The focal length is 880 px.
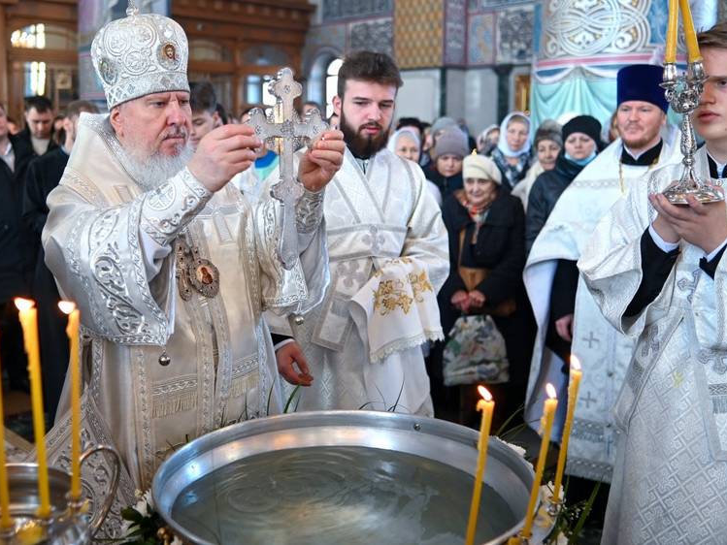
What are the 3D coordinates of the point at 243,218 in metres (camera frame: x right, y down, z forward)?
(-0.30, -0.13, 2.17)

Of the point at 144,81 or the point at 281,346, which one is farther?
the point at 281,346

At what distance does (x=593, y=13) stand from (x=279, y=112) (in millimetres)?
4105

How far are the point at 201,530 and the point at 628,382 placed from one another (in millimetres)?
1430

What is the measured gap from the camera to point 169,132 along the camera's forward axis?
2.03 metres

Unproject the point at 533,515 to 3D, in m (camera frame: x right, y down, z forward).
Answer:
(0.21, 0.30, 1.11)

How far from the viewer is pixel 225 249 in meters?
2.09

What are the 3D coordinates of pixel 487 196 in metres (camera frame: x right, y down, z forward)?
(0.67, -0.41, 4.78)

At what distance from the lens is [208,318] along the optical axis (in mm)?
2015

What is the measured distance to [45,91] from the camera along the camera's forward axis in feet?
41.4

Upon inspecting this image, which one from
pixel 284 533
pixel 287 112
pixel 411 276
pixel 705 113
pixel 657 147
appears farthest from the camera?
pixel 657 147

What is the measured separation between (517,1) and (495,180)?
31.3ft

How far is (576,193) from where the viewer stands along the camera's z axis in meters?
3.96

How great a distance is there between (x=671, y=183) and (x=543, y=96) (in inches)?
172

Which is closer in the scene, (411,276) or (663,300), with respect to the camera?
(663,300)

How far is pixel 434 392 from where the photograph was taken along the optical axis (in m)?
5.28

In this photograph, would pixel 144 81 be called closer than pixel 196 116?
Yes

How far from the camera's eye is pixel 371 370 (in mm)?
3189

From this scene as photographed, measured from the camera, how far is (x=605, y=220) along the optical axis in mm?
2379

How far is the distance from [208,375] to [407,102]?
12826 mm

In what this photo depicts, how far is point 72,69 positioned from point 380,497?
1281 cm

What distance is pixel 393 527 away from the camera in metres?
1.29

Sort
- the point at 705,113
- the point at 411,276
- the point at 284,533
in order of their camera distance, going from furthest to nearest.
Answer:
1. the point at 411,276
2. the point at 705,113
3. the point at 284,533
